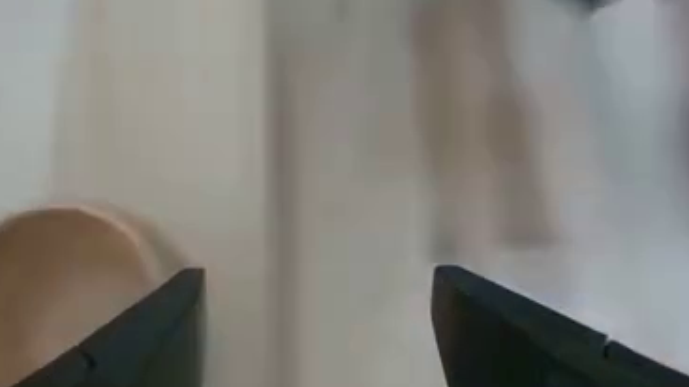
- To spot the wooden cup near the end of an edge-to-edge sweep of the photo, should the sweep begin at the left or right edge?
= right
- Is a small leftward camera yaw a good way to centre the wooden cup?
= yes
